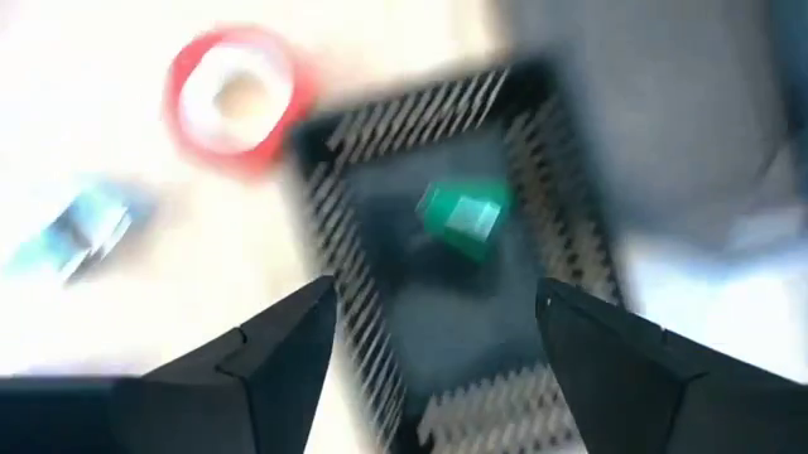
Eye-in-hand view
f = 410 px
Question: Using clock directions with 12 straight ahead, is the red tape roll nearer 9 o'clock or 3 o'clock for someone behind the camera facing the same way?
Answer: 9 o'clock

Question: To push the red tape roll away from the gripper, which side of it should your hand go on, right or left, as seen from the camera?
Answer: right

